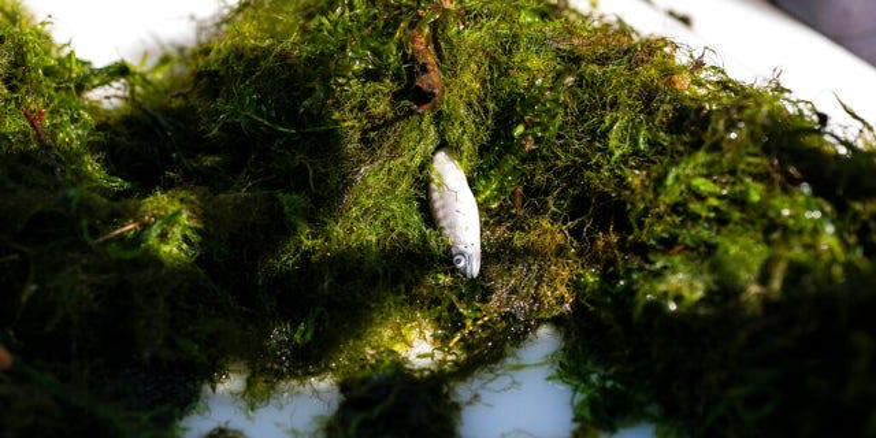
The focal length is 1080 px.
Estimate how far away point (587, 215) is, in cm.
29.4
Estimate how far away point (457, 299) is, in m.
0.292
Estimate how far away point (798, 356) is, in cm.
24.3
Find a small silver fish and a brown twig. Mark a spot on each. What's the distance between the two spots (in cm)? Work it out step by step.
Small silver fish: at (455, 211), depth ≈ 29.4 cm
Brown twig: at (426, 70), depth ≈ 30.3 cm
Offset across the image ≈ 4.1 cm
Depth offset = 30.3 - 29.4 = 0.9 cm
Total distance = √(offset across the image² + depth offset²) = √(4.1² + 0.9²) = 4.2 cm
